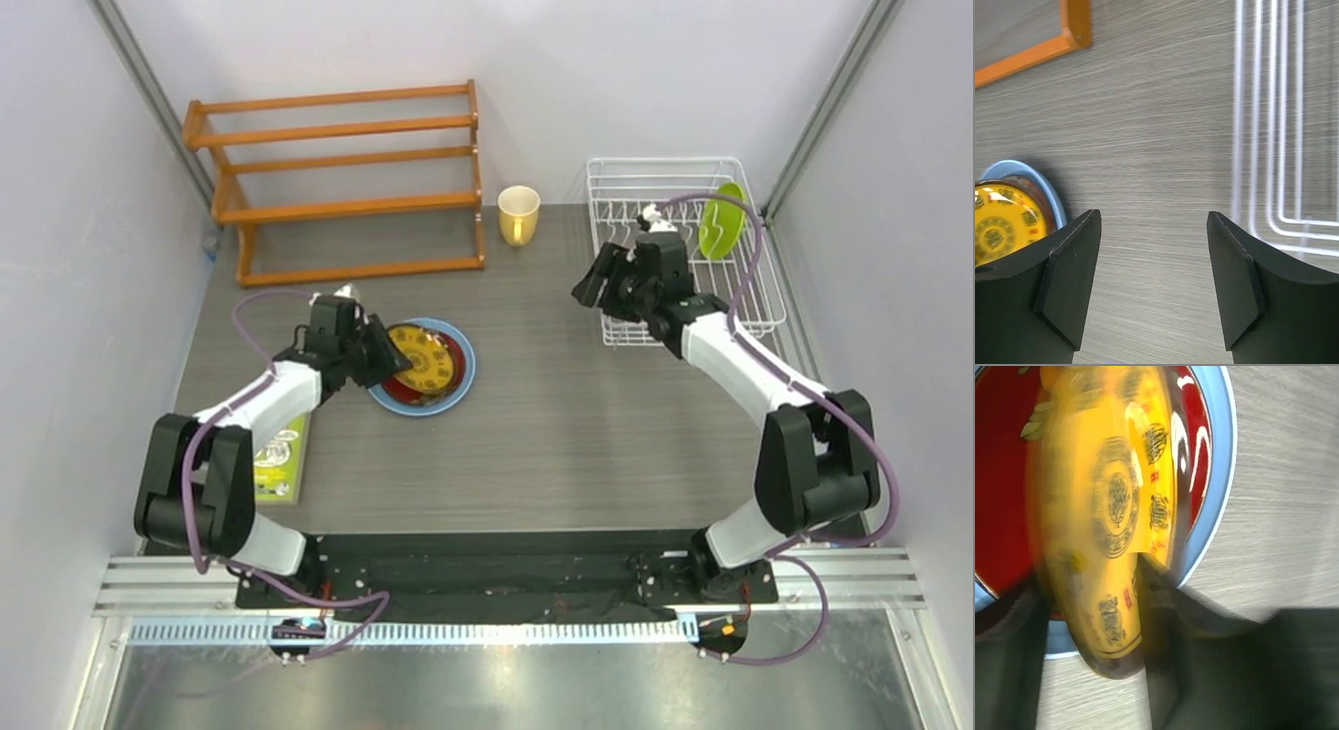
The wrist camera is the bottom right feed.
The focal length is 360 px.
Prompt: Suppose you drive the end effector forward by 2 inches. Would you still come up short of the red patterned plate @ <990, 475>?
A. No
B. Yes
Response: A. No

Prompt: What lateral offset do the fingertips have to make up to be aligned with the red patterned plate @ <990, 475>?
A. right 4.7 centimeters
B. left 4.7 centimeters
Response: B. left 4.7 centimeters

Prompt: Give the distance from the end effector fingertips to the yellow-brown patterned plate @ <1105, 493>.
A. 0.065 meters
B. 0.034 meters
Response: B. 0.034 meters

